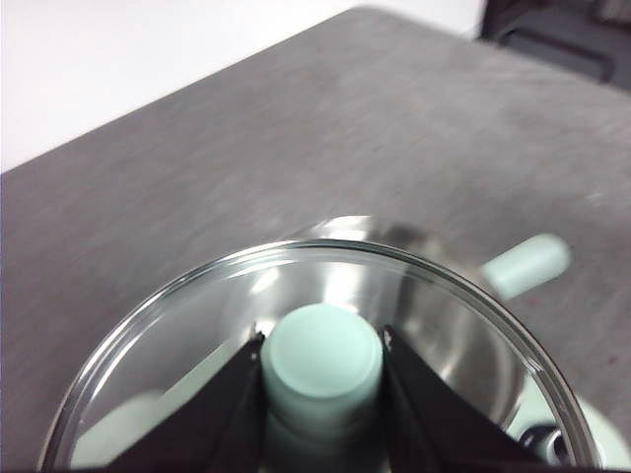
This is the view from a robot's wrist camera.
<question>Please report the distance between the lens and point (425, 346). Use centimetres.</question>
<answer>16.8cm</answer>
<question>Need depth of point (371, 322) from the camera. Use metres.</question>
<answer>0.172m</answer>
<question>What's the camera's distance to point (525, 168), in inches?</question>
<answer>21.8in</answer>
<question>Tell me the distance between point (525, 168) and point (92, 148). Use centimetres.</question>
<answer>52.8cm</answer>
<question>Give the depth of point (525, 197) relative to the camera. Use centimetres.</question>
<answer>51.9cm</answer>
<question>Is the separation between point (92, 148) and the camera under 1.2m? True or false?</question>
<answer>True</answer>
